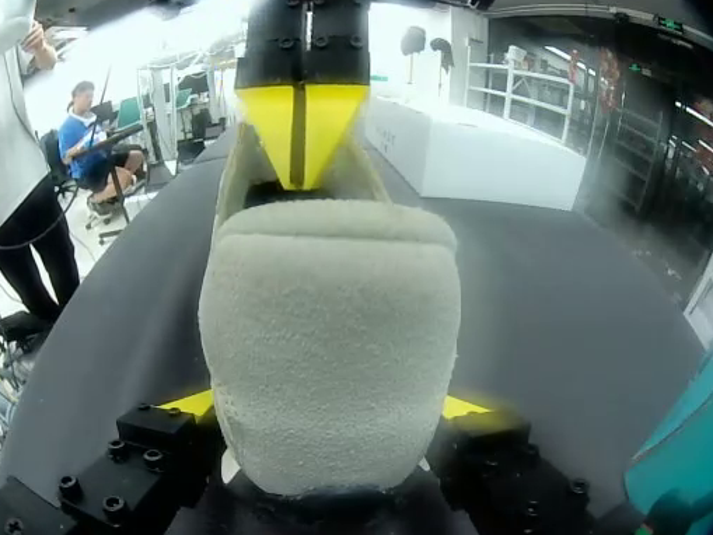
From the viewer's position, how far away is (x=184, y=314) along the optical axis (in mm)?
177

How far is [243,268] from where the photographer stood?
6.0 centimetres

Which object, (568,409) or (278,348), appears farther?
(568,409)

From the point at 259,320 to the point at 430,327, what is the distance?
0.04 metres

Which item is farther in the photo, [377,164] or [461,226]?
[377,164]

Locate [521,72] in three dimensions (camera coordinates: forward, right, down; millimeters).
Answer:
(2785, 2214, -2558)

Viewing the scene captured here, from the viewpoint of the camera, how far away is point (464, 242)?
0.27 meters

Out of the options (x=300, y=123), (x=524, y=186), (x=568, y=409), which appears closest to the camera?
(x=300, y=123)

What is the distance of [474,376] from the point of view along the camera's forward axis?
15.3 cm

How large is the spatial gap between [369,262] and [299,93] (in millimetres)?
63

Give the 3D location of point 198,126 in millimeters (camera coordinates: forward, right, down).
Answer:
(2965, -1887, -1775)

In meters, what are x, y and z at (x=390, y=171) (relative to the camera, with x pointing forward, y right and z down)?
(0.429, 0.052, -0.145)

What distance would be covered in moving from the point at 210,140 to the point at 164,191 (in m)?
2.95

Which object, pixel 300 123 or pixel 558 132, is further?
pixel 558 132

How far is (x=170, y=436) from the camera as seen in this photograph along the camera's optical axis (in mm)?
55

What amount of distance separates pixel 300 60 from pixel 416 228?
69 mm

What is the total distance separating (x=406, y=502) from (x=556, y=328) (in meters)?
0.17

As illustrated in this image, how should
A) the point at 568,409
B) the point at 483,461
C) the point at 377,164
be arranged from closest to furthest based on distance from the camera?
the point at 483,461 → the point at 568,409 → the point at 377,164

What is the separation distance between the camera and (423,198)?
35.5 centimetres

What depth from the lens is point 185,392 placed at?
12.9 centimetres

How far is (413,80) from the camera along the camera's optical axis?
3.91 metres

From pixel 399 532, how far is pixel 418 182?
354 millimetres

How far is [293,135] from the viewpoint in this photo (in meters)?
0.09
